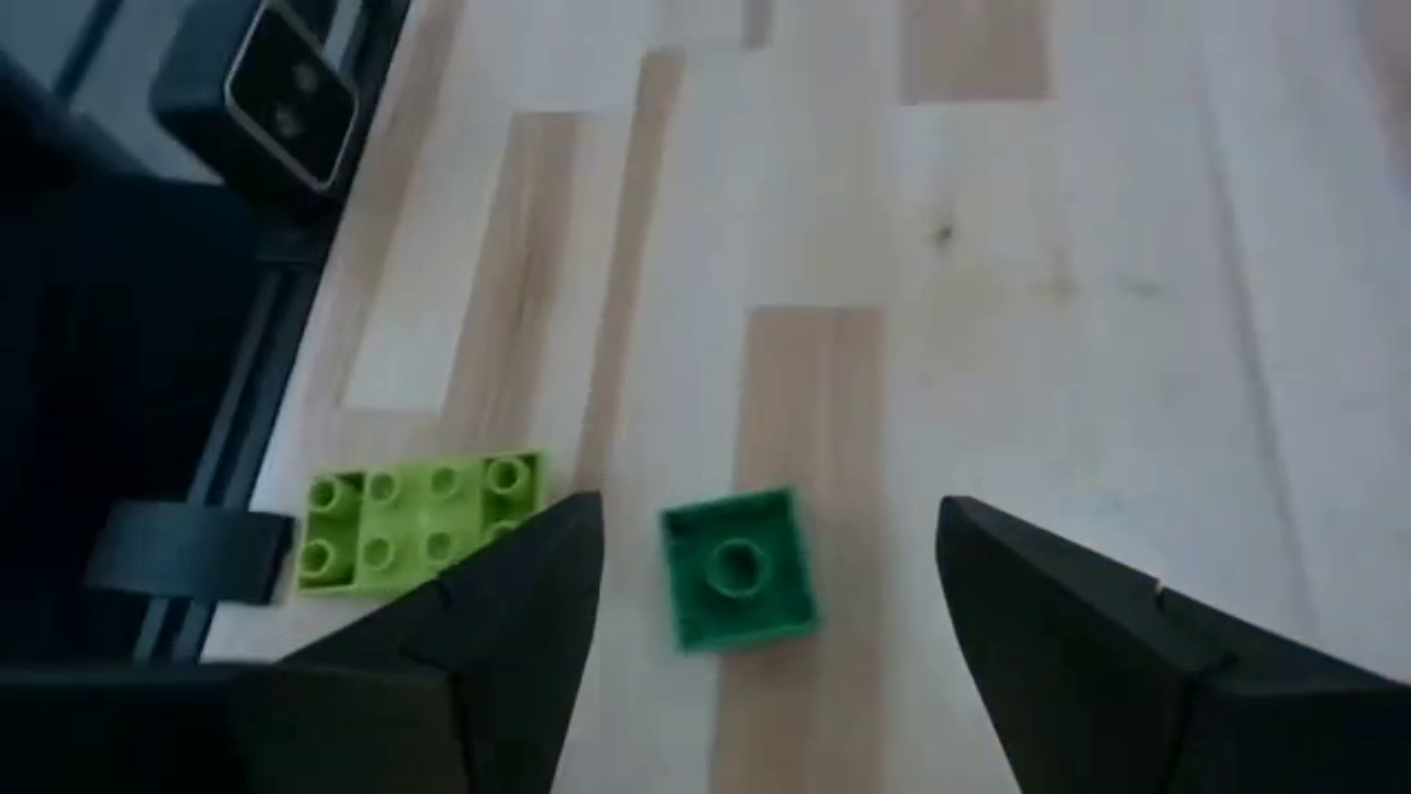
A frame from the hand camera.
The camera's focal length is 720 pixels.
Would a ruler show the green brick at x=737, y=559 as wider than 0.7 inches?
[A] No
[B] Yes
B
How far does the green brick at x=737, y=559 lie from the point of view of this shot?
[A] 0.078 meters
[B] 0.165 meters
B
